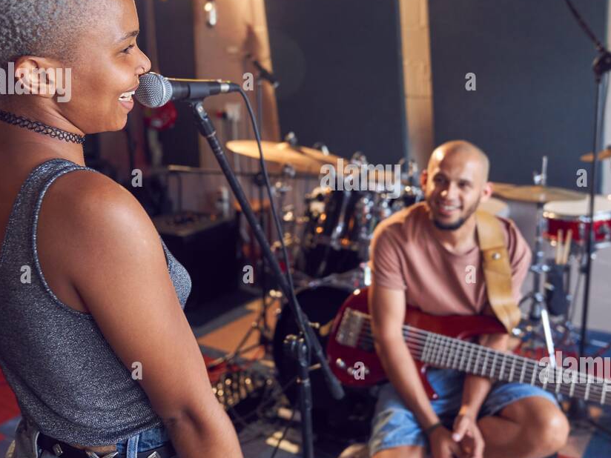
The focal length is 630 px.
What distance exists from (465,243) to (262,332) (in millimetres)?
1920

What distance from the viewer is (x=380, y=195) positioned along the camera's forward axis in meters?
3.26

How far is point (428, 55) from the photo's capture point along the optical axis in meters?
4.30

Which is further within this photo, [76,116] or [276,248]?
[276,248]

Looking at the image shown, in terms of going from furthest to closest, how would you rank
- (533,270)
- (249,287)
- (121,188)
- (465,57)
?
(249,287)
(465,57)
(533,270)
(121,188)

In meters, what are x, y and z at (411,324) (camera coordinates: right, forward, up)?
(0.39, 2.30, -0.35)

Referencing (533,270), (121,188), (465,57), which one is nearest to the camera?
(121,188)

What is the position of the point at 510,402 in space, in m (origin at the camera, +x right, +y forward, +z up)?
(0.72, 2.17, -0.61)

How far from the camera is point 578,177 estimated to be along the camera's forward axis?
12.4 feet

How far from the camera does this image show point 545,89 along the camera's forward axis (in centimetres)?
378

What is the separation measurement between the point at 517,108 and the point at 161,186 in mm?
3264

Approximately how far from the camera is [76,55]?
84 centimetres

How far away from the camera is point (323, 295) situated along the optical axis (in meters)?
3.07

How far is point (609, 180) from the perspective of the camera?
3.76 meters

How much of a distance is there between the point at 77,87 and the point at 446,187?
5.31 feet

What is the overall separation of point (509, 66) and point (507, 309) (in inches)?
86.0

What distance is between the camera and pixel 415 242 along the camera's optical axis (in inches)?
92.4

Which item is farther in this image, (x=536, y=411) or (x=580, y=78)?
(x=580, y=78)

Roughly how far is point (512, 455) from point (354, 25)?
3.29m

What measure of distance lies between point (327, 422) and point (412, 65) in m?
2.59

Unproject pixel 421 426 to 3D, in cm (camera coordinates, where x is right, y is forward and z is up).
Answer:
(41, 219, -69)

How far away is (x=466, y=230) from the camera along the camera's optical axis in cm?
233

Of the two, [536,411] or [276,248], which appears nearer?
[536,411]
